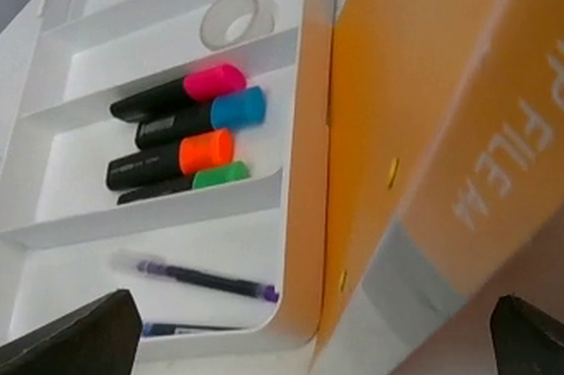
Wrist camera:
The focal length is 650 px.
With respect to the gripper tips, the lateral displacement of the orange-capped highlighter located at (x=203, y=152) is eight centimetres left.
The horizontal offset in the image from the tool tip to the blue-capped marker located at (x=235, y=111) is six centimetres left.
From the fingertips, the distance to the pink highlighter located at (x=217, y=81) comes to thirty centimetres.
Measured along the approach axis, the fingertips are short of the blue-capped marker located at (x=235, y=111) by twenty-four centimetres.
Along the tool axis, the orange-capped highlighter located at (x=203, y=152) sits beyond the tool tip by twenty-two centimetres.
